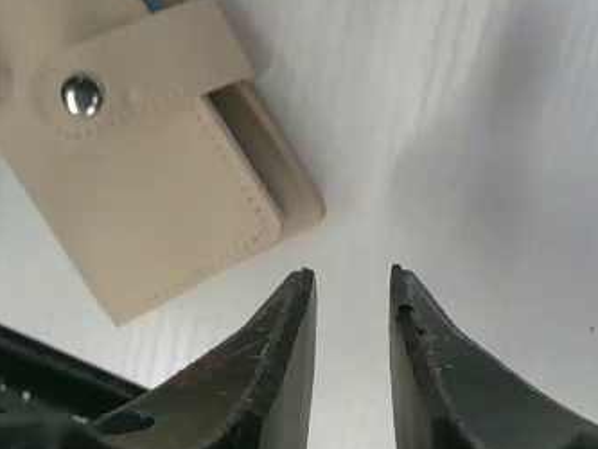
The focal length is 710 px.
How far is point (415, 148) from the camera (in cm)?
17.8
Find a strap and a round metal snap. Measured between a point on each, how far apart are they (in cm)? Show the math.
Strap: pixel (180, 52), depth ≈ 16.8 cm
Round metal snap: pixel (79, 88), depth ≈ 16.1 cm
Gap in the image plane ≈ 2.3 cm
Depth gap = 16.8 - 16.1 = 0.7 cm
Total distance = sqrt(gap in the image plane^2 + depth gap^2) = sqrt(2.3^2 + 0.7^2) = 2.4 cm
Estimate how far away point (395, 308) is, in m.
0.12
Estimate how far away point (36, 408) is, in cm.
24.9
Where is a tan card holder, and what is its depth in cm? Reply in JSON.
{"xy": [128, 121], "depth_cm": 16.5}
